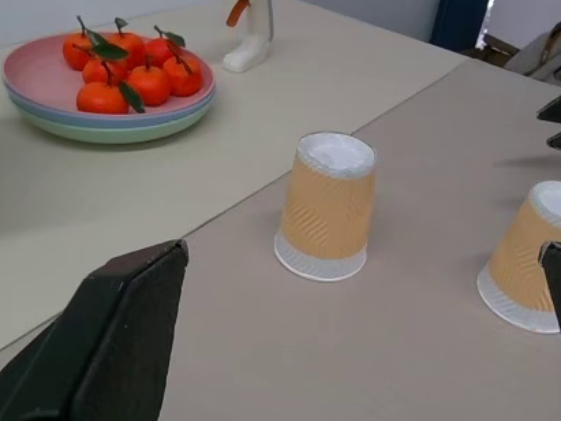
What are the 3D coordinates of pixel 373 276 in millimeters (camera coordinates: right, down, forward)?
(66, 48, 380)

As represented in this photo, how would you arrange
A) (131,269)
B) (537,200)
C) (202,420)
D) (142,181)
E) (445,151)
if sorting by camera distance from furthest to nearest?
(445,151), (142,181), (537,200), (202,420), (131,269)

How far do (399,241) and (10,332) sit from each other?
0.271 m

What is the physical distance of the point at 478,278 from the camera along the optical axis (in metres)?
0.382

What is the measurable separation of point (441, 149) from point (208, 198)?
0.250 m

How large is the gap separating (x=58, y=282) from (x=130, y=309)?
30.7cm

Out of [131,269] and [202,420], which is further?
[202,420]

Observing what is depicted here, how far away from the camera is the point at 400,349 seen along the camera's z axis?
0.328 metres

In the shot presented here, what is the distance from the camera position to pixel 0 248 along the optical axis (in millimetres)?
375

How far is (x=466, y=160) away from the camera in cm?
52.7

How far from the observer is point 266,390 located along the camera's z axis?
0.296 m

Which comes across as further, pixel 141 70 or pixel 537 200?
pixel 141 70

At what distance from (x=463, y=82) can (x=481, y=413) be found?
51.7 centimetres

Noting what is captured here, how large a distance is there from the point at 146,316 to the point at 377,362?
0.261 m

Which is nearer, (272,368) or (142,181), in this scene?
(272,368)

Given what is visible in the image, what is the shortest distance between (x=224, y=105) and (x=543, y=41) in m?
1.211

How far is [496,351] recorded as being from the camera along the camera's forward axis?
1.080ft

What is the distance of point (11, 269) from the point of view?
1.178ft

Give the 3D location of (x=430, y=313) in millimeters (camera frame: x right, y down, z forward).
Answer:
(101, 70, 354)

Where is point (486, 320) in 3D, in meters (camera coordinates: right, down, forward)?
(0.139, 0.074, 0.351)

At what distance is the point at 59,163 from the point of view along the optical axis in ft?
1.525

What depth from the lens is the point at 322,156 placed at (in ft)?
1.161

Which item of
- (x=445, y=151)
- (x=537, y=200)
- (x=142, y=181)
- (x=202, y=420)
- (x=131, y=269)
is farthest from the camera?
(x=445, y=151)
